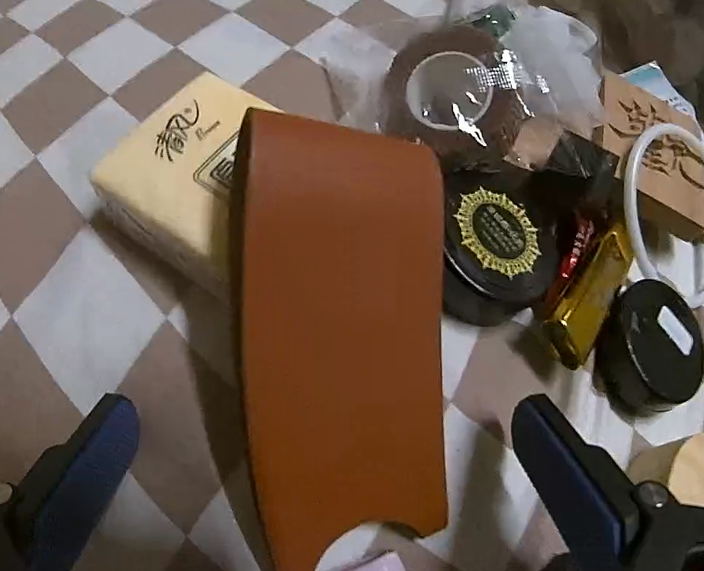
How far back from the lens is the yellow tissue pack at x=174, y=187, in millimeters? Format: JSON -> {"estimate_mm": 104}
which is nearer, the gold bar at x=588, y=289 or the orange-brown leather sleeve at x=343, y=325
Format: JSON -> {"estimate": "orange-brown leather sleeve"}
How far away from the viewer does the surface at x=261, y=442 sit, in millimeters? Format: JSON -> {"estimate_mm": 84}
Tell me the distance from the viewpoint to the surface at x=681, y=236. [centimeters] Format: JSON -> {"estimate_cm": 16.2}
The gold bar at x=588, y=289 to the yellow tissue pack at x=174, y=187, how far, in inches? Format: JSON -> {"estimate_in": 5.0}
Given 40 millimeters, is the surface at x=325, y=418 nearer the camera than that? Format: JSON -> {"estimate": false}
